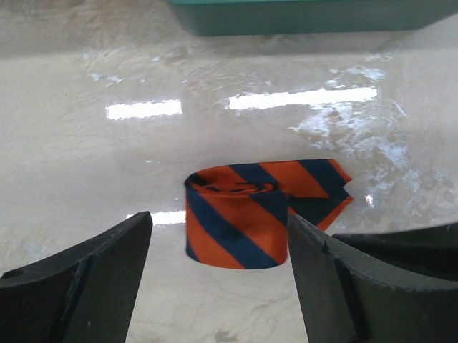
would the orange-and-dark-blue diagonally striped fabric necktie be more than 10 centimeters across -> Nope.
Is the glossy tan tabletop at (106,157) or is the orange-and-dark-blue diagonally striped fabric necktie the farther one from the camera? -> The glossy tan tabletop.
